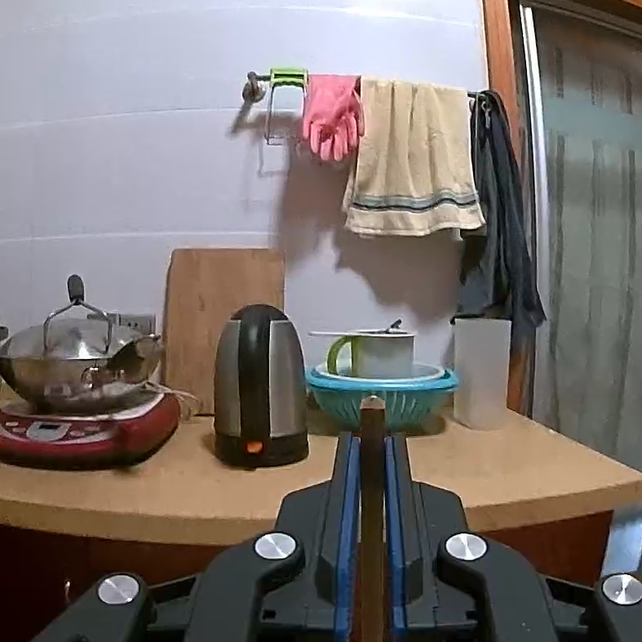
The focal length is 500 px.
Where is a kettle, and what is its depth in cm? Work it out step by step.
Position in the image: (259, 393)
Edge pixels: (213, 387), (306, 384)
Span in the image = √((306 - 213)² + (387 - 384)²) = 93 px
True span ≈ 14.1 cm
Depth = focal length × true span / span in the image = 500 × 14.1 / 93 = 75.8 cm
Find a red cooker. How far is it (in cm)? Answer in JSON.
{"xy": [81, 442], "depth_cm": 61.4}
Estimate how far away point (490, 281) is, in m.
1.08
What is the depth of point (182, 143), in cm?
104.8
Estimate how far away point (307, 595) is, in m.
0.07
